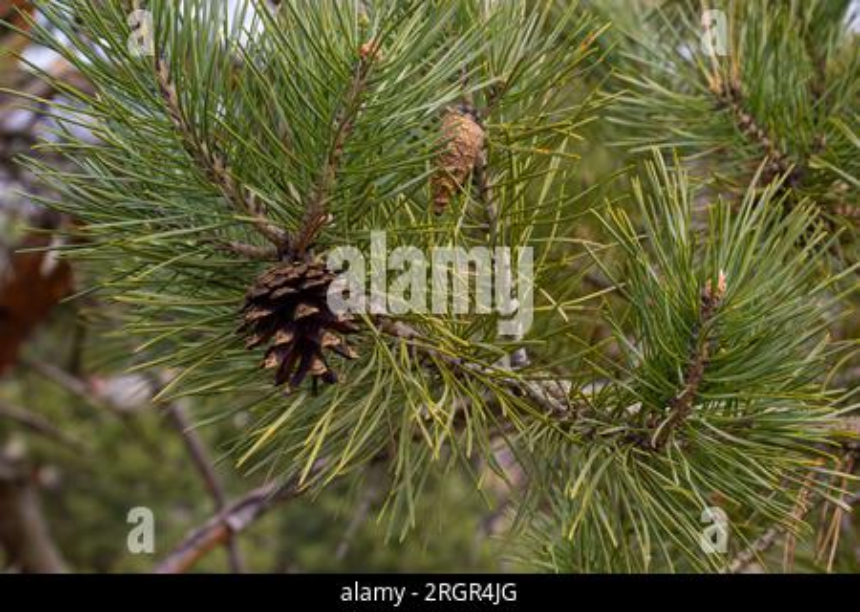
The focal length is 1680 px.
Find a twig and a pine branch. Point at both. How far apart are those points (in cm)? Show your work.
Twig: at (213, 157), depth ~ 61.3 cm
Pine branch: at (335, 152), depth ~ 59.4 cm
Gap in the image plane ~ 4.6 cm
Depth gap = 61.3 - 59.4 = 1.9 cm
Total distance = sqrt(gap in the image plane**2 + depth gap**2) = sqrt(4.6**2 + 1.9**2) = 5.0 cm
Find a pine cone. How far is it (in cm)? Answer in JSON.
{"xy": [297, 322], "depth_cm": 60.6}
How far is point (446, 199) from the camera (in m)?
0.656
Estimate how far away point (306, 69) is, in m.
0.574
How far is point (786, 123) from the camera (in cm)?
77.7
